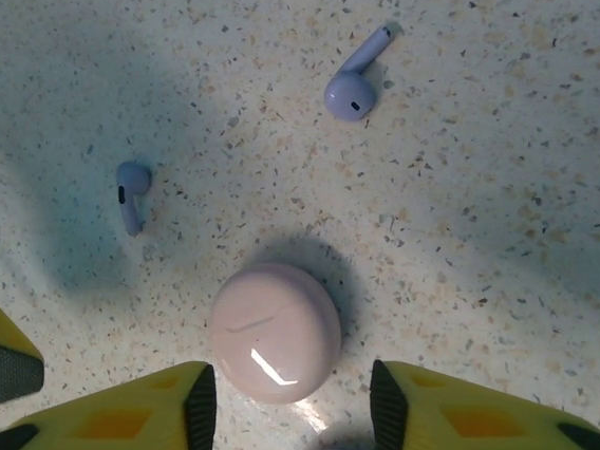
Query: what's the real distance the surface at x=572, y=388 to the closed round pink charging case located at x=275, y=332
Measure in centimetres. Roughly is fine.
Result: 9 cm
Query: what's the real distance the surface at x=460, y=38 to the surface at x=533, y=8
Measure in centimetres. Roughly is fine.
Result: 2 cm
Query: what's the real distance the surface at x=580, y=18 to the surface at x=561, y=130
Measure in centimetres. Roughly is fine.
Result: 3 cm
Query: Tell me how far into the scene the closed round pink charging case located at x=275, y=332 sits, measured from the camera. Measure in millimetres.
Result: 136 mm
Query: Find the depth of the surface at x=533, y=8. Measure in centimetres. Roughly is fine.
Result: 12 cm
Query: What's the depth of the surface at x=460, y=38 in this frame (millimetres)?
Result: 132 mm
